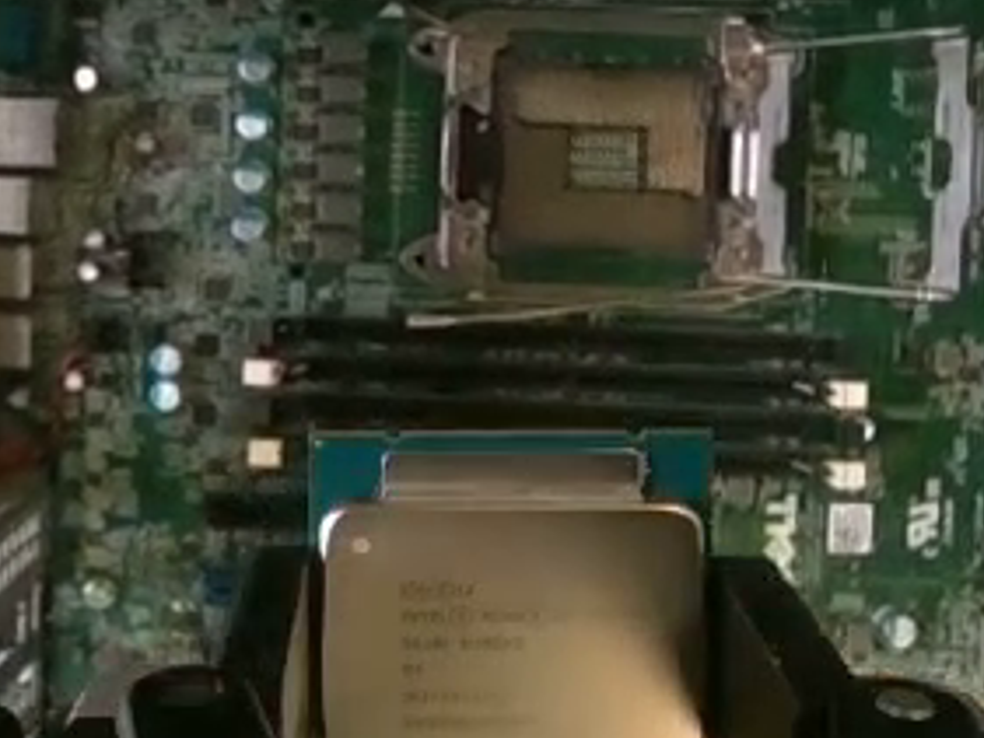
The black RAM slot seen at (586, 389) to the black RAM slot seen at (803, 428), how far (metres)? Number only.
0.057
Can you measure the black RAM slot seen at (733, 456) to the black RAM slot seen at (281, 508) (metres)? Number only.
0.119
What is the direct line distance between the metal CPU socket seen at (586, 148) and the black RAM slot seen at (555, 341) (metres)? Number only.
0.051
